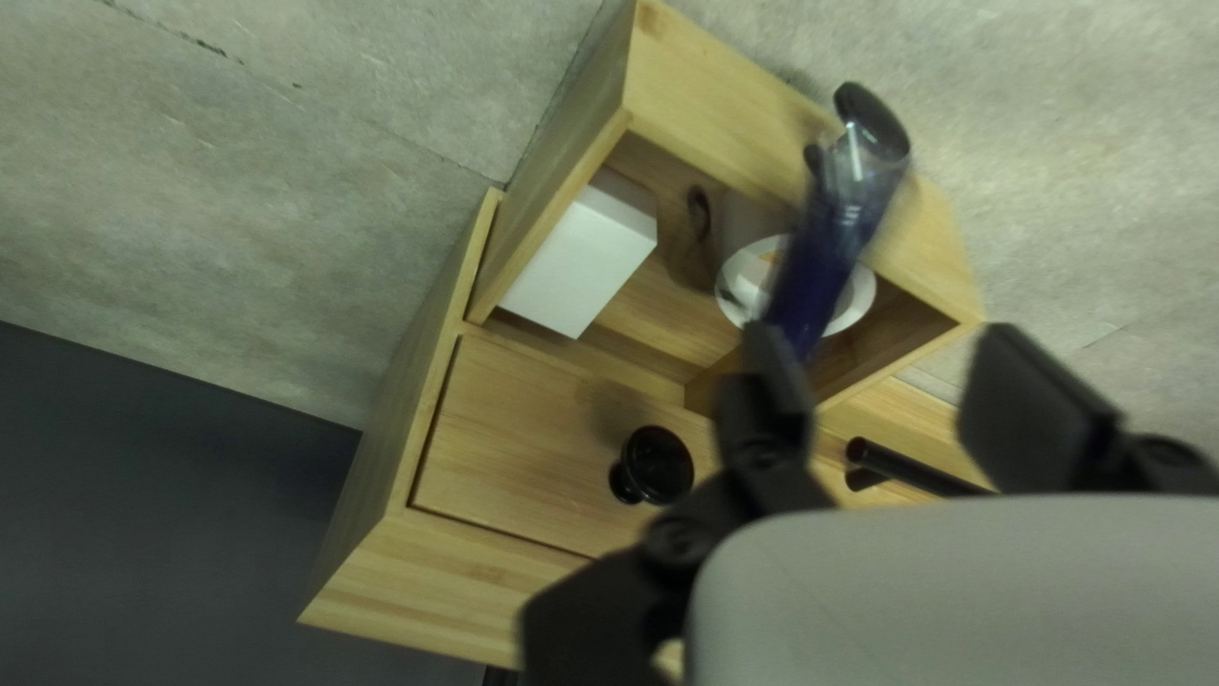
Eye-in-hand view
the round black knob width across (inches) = 1.2
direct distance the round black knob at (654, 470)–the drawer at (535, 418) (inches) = 1.9
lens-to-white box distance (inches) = 10.1
